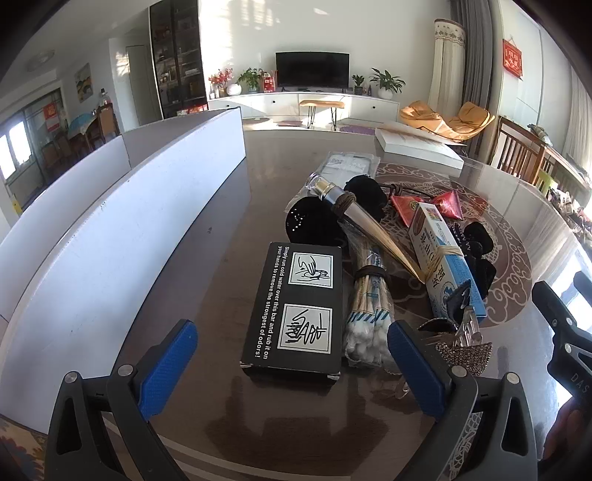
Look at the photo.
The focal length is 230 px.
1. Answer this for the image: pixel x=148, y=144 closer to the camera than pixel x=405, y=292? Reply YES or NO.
NO.
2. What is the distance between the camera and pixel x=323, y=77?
About 2.244 m from the camera.
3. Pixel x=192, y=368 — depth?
It's about 0.153 m away.
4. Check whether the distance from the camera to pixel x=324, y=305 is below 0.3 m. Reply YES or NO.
YES.
